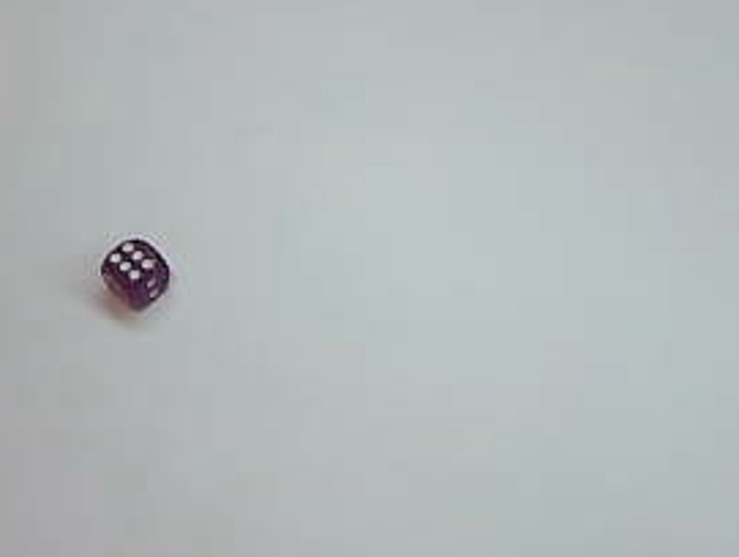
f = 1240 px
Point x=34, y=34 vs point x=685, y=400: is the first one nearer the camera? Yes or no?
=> no
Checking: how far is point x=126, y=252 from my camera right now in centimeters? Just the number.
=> 29.6
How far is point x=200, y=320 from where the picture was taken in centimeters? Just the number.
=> 30.2
